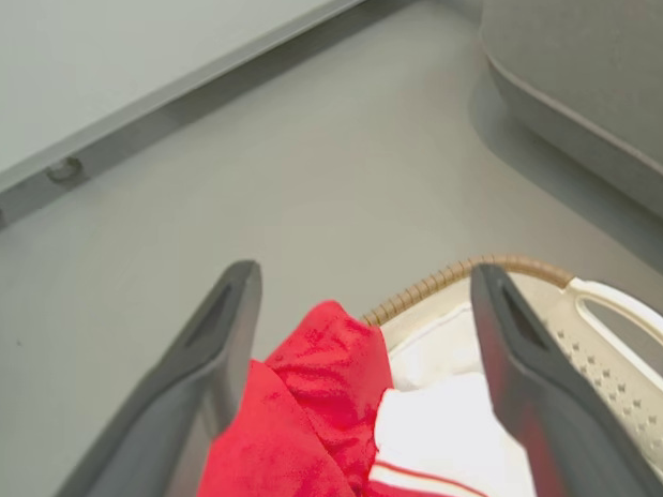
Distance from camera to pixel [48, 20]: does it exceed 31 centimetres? yep
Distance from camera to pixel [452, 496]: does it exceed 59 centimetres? nope
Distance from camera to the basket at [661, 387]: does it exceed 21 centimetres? yep
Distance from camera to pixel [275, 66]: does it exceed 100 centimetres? nope
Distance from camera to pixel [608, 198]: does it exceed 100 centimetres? nope
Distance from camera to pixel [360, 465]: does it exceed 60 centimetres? nope
